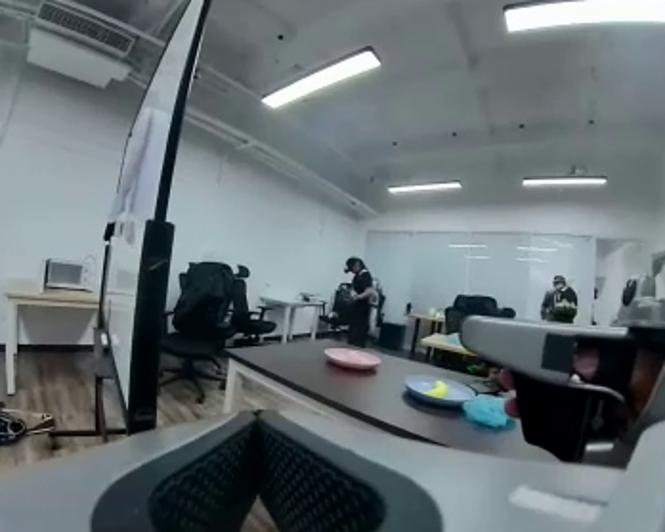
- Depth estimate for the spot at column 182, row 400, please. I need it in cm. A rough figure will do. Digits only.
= 201
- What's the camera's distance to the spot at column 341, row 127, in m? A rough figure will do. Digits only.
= 4.80
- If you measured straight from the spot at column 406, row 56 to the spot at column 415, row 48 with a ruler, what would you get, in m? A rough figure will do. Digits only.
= 0.16
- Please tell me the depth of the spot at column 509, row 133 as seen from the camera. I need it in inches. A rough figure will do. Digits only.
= 176
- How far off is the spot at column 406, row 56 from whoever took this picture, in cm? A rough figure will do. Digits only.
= 308
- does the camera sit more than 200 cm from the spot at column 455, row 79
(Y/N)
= Y.
